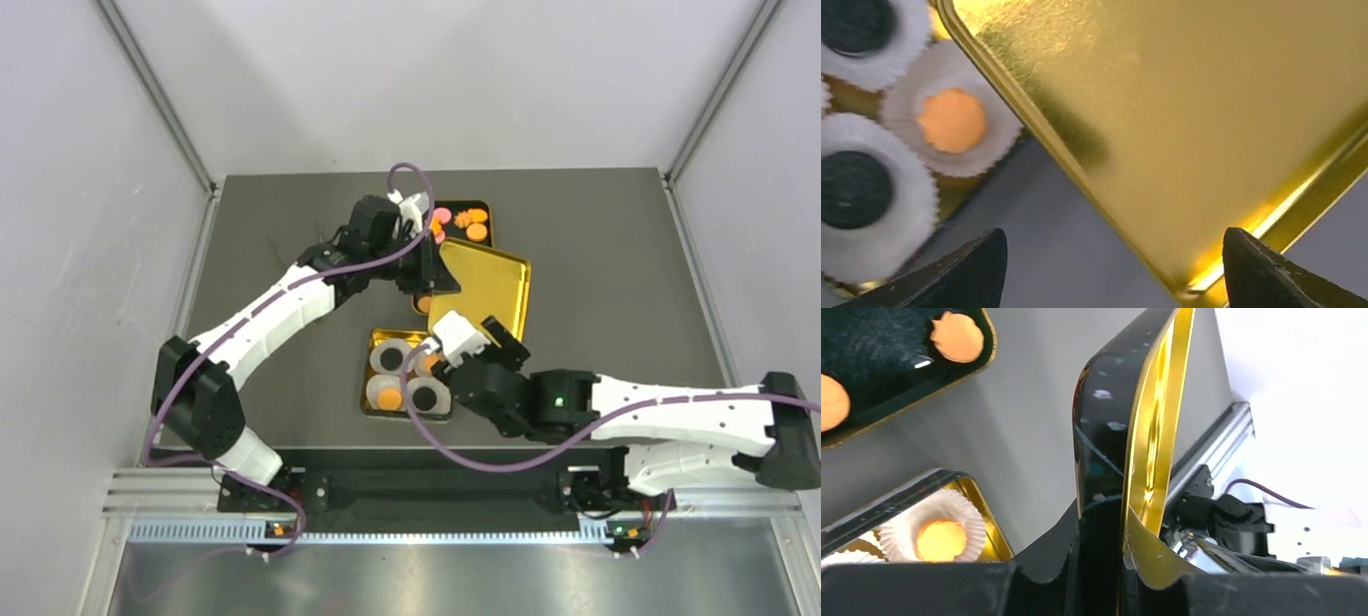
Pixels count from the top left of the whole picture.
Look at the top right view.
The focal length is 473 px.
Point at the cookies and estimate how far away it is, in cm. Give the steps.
Location: (951, 119)
Edges: (923, 132), (983, 108)
Size in pixels = sqrt((983 - 923)^2 + (132 - 108)^2) = 65 px
Real size ≈ 3.9 cm
Distance from the camera = focal length * real size / size in pixels = 473 * 3.9 / 65 = 28.4 cm
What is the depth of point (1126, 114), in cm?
16.8
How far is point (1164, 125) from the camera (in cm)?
17.7
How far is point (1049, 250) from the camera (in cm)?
33.3
